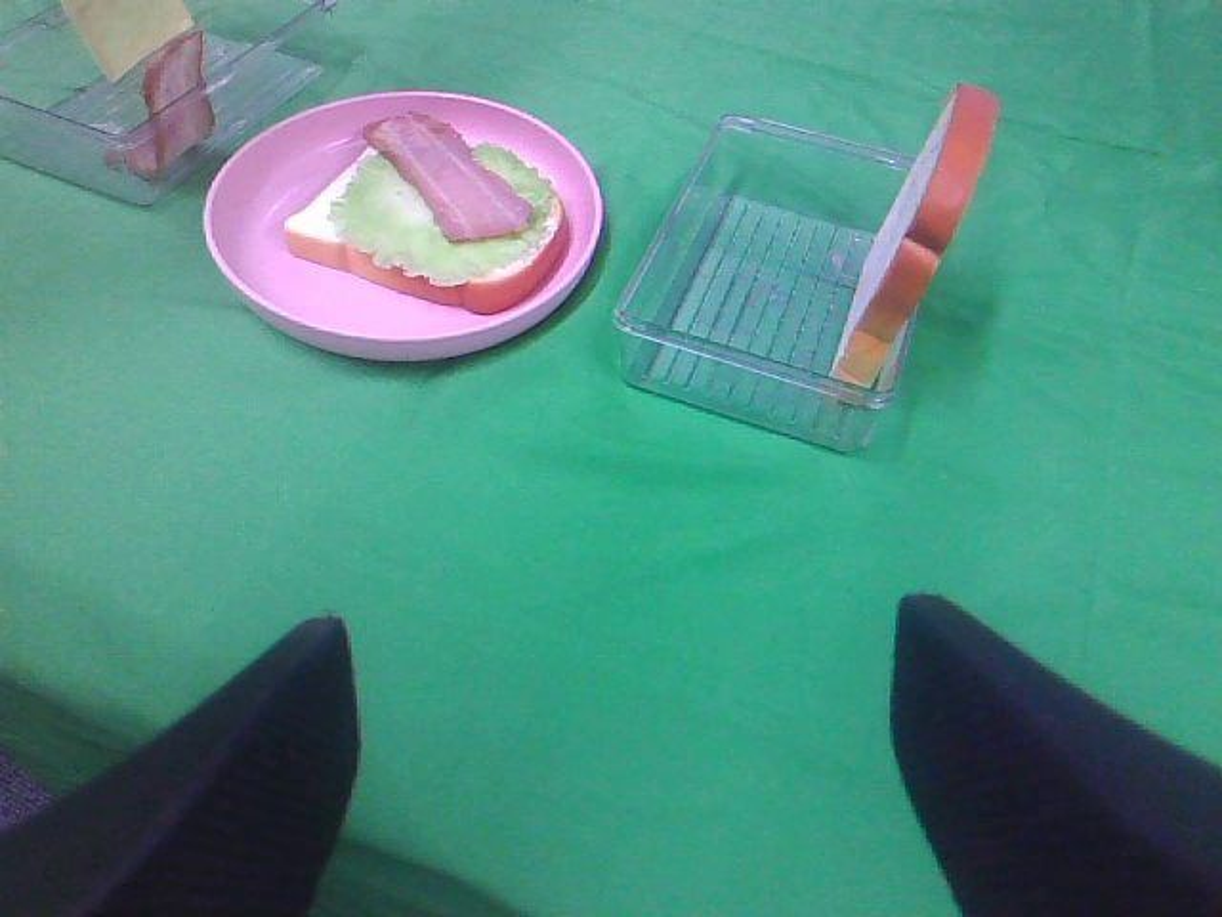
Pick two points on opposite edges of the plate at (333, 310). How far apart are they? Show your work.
Actual span ≈ 20.2 cm
Edges: (205, 226), (600, 226)
Apparent span = 600 − 205 = 395 px
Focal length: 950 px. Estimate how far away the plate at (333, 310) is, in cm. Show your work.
Distance from the camera = focal length × actual span ÷ apparent span = 950 × 20.2 ÷ 395 = 48.6 cm
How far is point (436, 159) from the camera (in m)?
0.519
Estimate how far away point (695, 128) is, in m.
0.623
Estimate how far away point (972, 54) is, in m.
0.708
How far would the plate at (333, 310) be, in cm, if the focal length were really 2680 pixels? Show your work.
Distance from the camera = focal length × actual span ÷ apparent span = 2680 × 20.2 ÷ 395 = 137.1 cm
